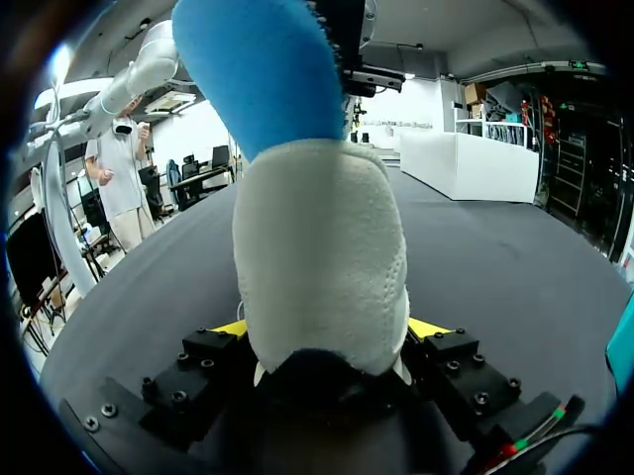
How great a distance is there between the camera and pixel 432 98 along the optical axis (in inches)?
136.51

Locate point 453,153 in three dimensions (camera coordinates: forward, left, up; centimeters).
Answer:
(33.7, -24.2, 17.9)

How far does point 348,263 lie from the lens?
61 mm

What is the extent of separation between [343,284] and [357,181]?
31 mm

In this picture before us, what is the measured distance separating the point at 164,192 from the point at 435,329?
5481mm

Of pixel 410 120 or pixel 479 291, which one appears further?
pixel 410 120

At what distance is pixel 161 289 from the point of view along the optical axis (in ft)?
0.59

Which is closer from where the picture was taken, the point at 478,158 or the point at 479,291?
the point at 479,291

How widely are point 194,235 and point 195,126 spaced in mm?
5620

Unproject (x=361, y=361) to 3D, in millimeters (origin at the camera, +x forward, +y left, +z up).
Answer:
(62, -10, -40)

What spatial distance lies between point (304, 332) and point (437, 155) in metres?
0.48

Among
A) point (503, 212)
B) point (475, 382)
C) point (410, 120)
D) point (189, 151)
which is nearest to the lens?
point (475, 382)

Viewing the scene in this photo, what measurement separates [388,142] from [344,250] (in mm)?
2597

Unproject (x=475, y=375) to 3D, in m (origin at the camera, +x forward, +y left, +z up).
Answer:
(0.048, -0.050, -0.046)

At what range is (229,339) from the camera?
0.07m

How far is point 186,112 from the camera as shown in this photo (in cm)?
364.0

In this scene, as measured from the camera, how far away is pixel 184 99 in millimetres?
2924

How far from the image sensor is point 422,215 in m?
0.31

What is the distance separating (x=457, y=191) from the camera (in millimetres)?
360

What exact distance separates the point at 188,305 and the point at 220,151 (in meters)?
2.29

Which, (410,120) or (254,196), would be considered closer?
(254,196)

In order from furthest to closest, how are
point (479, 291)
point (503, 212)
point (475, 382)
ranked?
point (503, 212) → point (479, 291) → point (475, 382)

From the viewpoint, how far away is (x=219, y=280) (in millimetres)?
195
